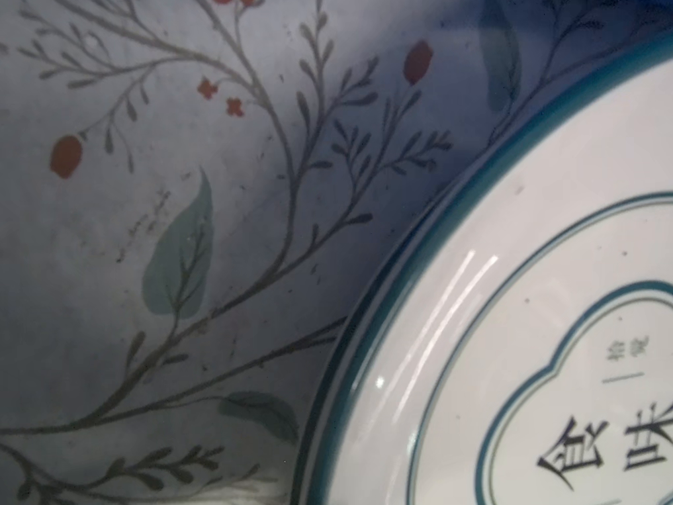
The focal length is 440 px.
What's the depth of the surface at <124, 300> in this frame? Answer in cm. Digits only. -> 9.9
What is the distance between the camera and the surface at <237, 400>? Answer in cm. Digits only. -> 11.1
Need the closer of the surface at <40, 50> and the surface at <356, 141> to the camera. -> surface at <40, 50>
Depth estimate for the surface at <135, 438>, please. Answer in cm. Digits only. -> 10.4
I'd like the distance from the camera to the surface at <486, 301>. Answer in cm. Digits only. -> 10.0
